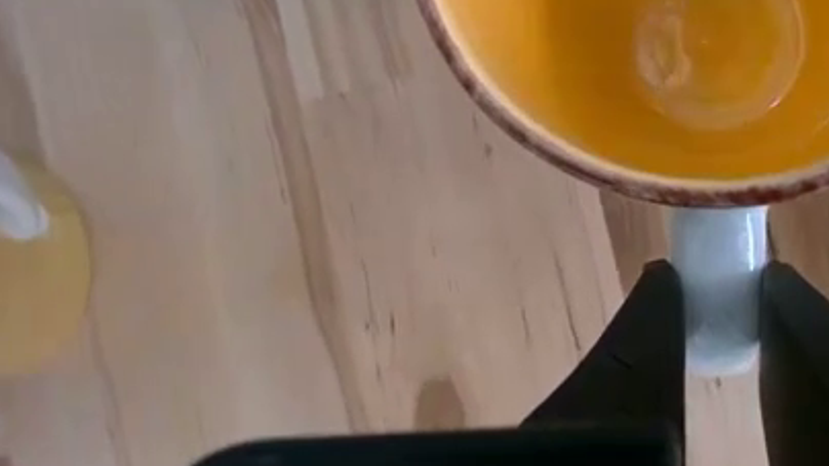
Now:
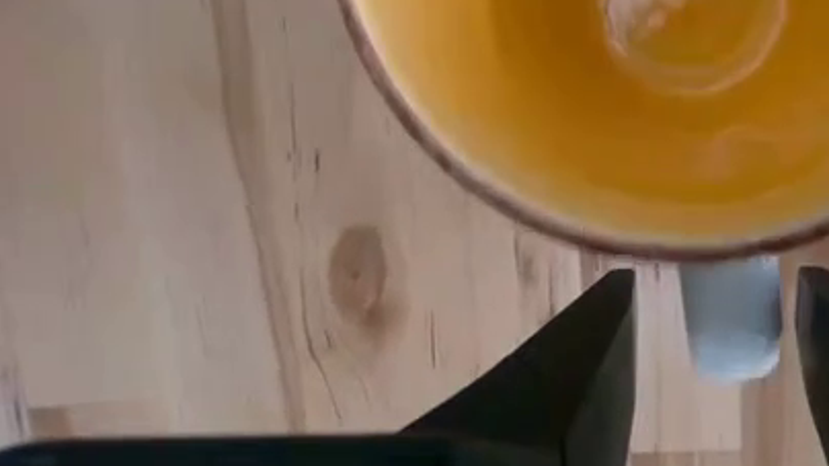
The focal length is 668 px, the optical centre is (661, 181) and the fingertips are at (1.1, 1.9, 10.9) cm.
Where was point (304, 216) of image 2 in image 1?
[385, 375]
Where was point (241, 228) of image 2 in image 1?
[331, 393]
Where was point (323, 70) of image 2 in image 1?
[389, 248]
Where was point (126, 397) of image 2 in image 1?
out of view
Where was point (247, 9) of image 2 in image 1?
[319, 200]
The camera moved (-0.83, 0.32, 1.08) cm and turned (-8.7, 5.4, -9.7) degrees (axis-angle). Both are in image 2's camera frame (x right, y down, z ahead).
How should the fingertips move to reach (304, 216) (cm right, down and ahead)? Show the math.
Same point in image 1: (385, 375)
Lens distortion: small
Corrected for the turn = (385, 375) rotated by (8.7, -5.4, 9.7) degrees = (296, 221)
Disparity in x = 296 - 304 = -8 px, too small to triangulate
Estimated depth: about 19.1 cm
Right of the camera = (x - centre x) * depth / focal length = (304 - 661) * 19.1 / 668 = -10.2 cm
Down from the camera = (y - centre y) * depth / focal length = (216 - 181) * 19.1 / 668 = 1.0 cm
Offset = (right, down, depth) - fingertips = (-10.2, 1.0, 19.1) - (1.1, 1.9, 10.9) = (-11.3, -0.9, 8.2) cm
Between the fingers? no
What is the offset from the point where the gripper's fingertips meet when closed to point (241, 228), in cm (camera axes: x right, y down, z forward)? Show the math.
Same point in image 1: (331, 393)
Lens distortion: small
Corrected for the turn = (331, 393) rotated by (8.7, -5.4, 9.7) degrees = (237, 230)
Disparity in x = 237 - 241 = -4 px, too small to triangulate
Estimated depth: about 19.2 cm
Right of the camera = (x - centre x) * depth / focal length = (241 - 661) * 19.2 / 668 = -12.1 cm
Down from the camera = (y - centre y) * depth / focal length = (228 - 181) * 19.2 / 668 = 1.4 cm
Offset = (right, down, depth) - fingertips = (-12.1, 1.4, 19.2) - (1.1, 1.9, 10.9) = (-13.2, -0.5, 8.3) cm
Between the fingers? no
